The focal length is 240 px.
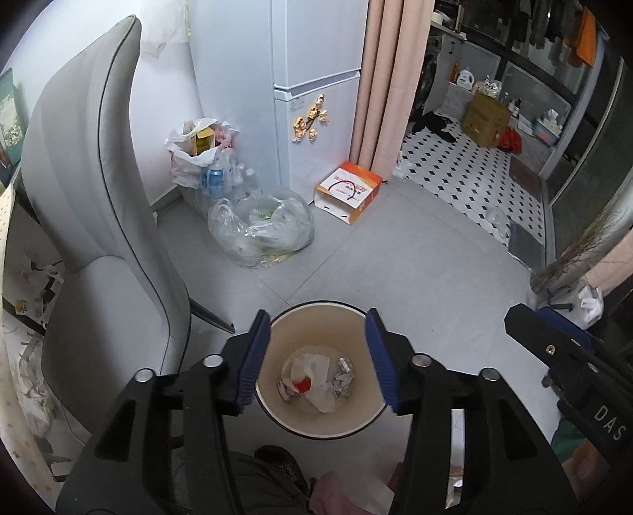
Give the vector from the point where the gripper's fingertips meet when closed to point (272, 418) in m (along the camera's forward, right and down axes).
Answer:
(0.181, -0.068, 0.220)

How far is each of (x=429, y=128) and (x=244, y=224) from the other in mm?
1790

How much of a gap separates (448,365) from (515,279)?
63.1cm

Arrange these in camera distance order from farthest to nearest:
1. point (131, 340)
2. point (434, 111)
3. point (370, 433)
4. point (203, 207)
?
point (434, 111), point (203, 207), point (370, 433), point (131, 340)

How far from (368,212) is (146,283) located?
3.207ft

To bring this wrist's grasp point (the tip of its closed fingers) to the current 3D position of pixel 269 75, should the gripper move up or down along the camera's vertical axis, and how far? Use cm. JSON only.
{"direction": "up", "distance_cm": 55.0}

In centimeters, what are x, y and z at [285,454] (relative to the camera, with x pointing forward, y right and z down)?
(53.6, -9.1, 59.5)

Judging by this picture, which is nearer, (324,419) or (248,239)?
(324,419)

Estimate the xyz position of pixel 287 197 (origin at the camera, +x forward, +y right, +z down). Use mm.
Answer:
(756, -93, -179)

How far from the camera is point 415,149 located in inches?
57.99

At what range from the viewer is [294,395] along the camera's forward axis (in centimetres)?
51.2

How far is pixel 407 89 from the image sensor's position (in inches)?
29.01

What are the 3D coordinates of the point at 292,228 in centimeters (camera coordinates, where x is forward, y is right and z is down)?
(78.8, -7.8, -8.1)

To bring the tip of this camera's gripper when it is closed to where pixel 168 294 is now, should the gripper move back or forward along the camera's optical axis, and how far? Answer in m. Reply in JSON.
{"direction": "forward", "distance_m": 0.194}

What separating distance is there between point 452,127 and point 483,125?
335 millimetres

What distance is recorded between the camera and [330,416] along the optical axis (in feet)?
1.505

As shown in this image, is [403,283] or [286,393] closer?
[286,393]

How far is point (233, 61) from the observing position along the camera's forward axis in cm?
57.7

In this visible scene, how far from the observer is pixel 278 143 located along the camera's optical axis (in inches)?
29.64

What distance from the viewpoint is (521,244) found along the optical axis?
1043mm

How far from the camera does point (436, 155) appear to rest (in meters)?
1.462

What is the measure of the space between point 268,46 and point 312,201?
710 mm

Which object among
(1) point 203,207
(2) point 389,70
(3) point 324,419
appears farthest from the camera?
(1) point 203,207

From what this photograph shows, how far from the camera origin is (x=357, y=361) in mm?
540

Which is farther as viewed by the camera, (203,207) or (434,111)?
(434,111)

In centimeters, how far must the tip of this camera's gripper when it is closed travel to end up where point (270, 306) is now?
74.5

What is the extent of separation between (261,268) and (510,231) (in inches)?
54.46
